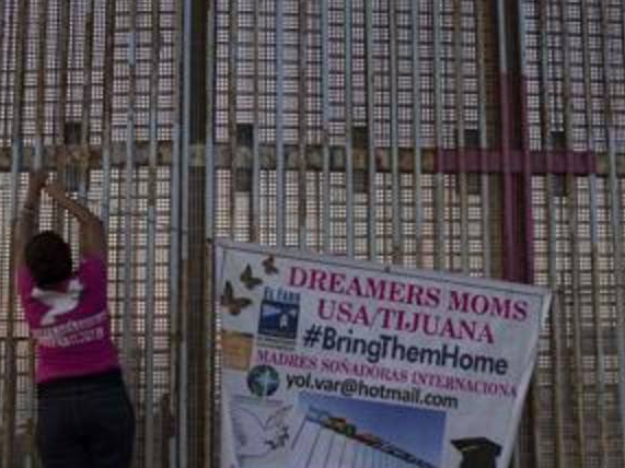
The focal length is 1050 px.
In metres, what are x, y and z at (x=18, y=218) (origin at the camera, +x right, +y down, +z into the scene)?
(-1.22, -0.06, 4.41)

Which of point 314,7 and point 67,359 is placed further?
point 314,7

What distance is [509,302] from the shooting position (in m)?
4.40

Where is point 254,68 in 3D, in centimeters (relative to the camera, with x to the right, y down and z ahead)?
(-25, -72, 463)

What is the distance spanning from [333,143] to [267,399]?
1.14 meters

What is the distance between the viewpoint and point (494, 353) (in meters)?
4.38

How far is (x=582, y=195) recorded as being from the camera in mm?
4611

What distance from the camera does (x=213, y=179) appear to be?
451 centimetres

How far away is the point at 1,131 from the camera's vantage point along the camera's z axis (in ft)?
15.1

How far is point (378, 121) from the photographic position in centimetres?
462

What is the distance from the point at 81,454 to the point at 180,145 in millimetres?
1383

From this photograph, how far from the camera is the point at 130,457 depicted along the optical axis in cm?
399

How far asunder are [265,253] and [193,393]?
66 cm

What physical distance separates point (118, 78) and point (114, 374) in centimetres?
138

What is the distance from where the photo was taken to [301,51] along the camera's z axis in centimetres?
464

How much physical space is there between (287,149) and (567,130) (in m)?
1.25

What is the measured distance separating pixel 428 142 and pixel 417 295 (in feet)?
2.31

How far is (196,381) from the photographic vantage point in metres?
4.38

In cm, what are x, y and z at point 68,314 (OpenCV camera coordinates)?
(-90, 30, 391)
